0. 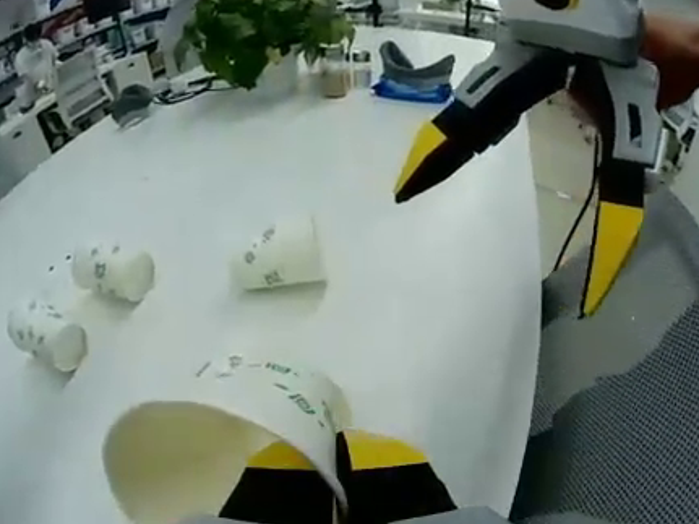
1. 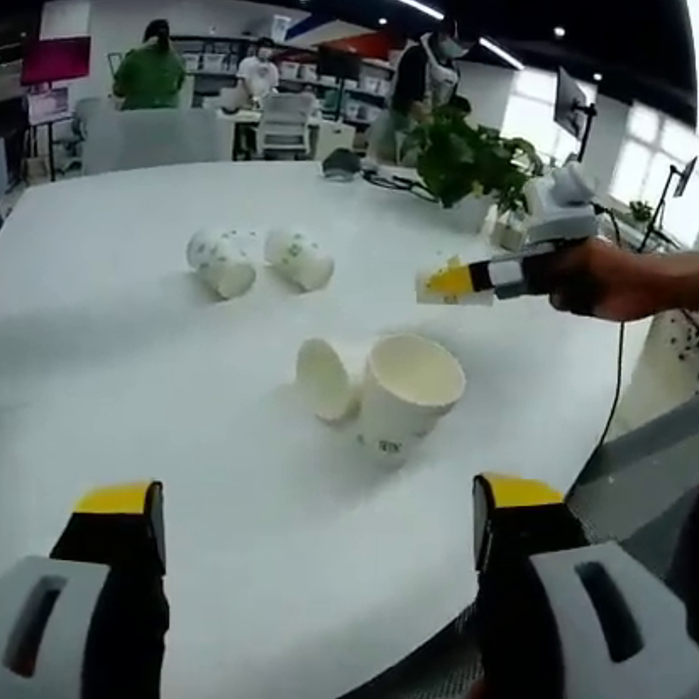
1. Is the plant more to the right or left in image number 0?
left
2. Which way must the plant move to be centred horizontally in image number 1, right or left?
left
